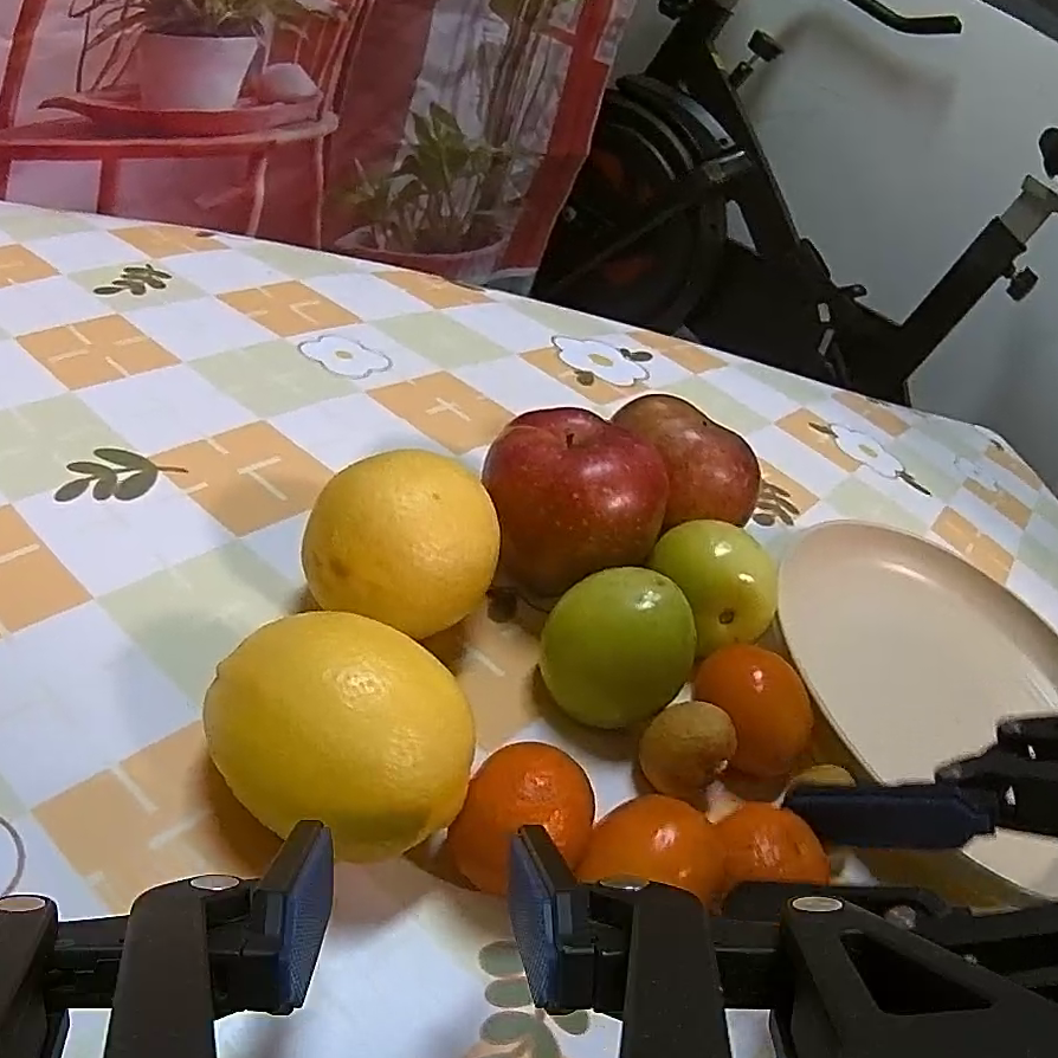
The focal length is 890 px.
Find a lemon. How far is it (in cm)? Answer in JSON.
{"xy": [330, 720], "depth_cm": 18.8}
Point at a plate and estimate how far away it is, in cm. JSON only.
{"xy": [916, 655], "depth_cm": 33.7}
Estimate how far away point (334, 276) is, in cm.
47.3
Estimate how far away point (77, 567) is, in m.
0.26
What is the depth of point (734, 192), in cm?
120.5
